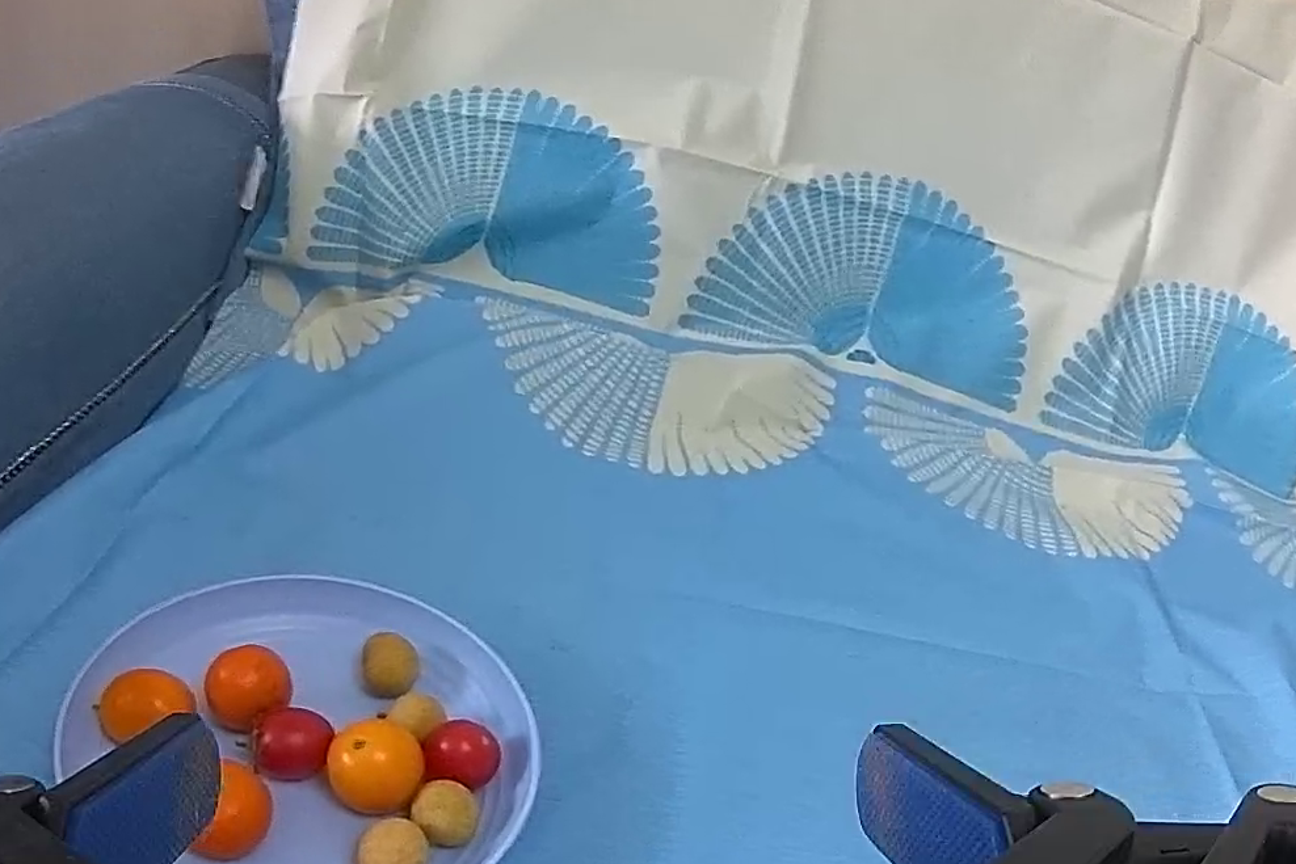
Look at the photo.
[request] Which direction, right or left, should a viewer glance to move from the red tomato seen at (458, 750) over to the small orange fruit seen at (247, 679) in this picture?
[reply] left
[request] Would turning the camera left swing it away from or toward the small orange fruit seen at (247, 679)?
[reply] toward
